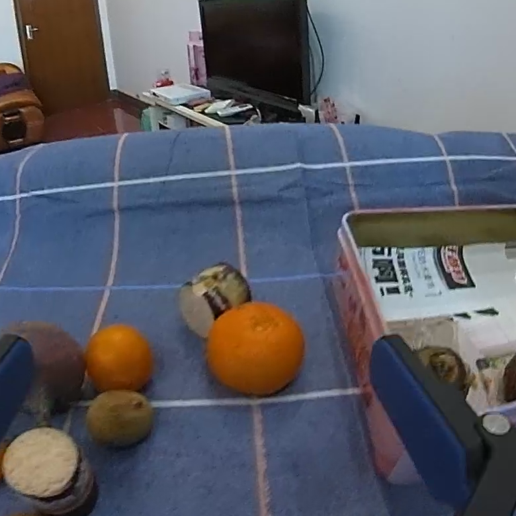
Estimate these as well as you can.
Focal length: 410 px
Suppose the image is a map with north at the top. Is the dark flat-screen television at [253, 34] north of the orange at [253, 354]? yes
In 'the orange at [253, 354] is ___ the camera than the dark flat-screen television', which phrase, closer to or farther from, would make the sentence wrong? farther from
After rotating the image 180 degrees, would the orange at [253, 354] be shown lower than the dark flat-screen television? no
